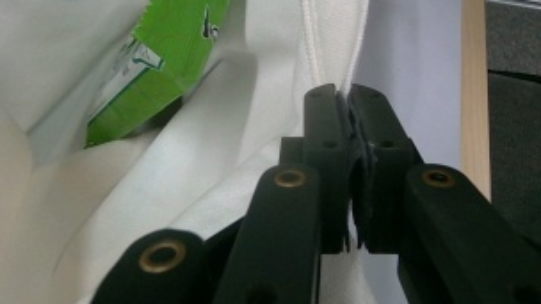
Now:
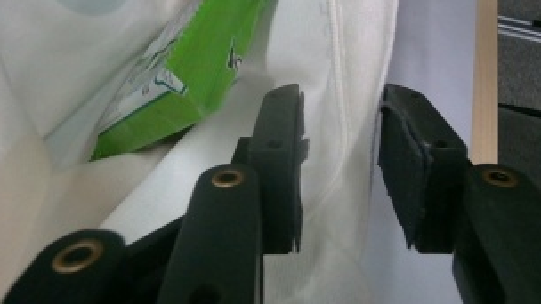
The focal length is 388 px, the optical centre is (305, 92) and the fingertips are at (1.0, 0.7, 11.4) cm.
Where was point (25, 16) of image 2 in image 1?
[0, 4]
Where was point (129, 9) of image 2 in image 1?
out of view
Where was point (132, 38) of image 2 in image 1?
[112, 22]
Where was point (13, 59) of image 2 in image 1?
out of view
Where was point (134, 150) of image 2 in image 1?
[123, 136]
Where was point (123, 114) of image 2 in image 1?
[108, 99]
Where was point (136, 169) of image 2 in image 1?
[126, 155]
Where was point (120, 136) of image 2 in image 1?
[108, 122]
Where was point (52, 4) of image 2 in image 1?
out of view
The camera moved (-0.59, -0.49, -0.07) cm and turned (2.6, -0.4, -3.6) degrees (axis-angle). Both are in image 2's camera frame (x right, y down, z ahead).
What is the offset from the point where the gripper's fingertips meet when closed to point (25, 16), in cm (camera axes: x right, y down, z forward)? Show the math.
Same point in image 1: (0, 4)
Lens distortion: small, but the shift is too small to rely on once the turn is undone
Depth by eye ≈ 19.1 cm
Right of the camera = (x − centre x) × depth / focal length = (25 − 305) × 19.1 / 388 = -13.8 cm
Down from the camera = (y − centre y) × depth / focal length = (16 − 92) × 19.1 / 388 = -3.7 cm
From the fingertips = (right, down, depth) − fingertips = (-13.8, -3.7, 19.1) − (1.0, 0.7, 11.4) = (-14.8, -4.4, 7.7) cm
Between the fingers? no
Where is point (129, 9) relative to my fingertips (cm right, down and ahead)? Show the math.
Same point in image 1: out of view, so can't triangulate
Depth by eye ≈ 23.5 cm
Right of the camera = (x − centre x) × depth / focal length = (129 − 305) × 23.5 / 388 = -10.7 cm
Down from the camera = (y − centre y) × depth / focal length = (9 − 92) × 23.5 / 388 = -5.0 cm
From the fingertips = (right, down, depth) − fingertips = (-10.7, -5.0, 23.5) − (1.0, 0.7, 11.4) = (-11.7, -5.7, 12.1) cm
Between the fingers? no
